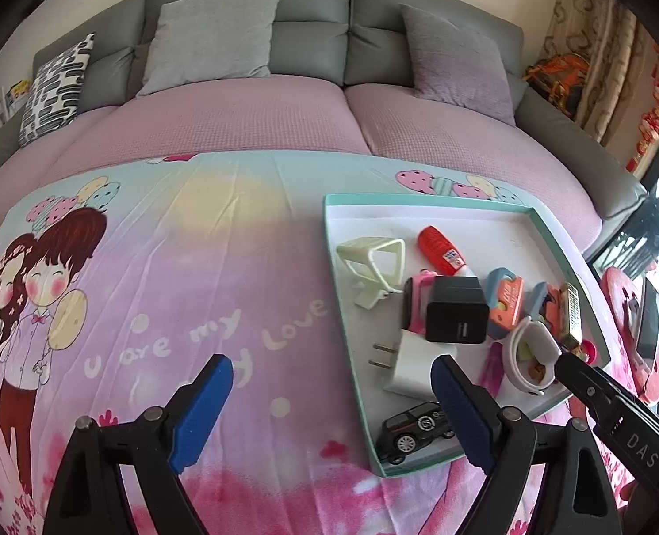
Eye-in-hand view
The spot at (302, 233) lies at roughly 25.6 centimeters from the camera.
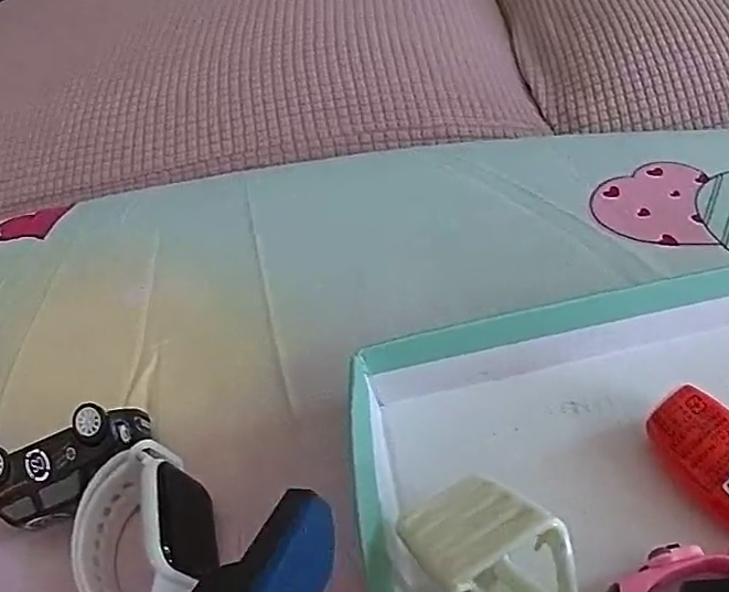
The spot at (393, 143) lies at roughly 39.1 centimeters from the camera.
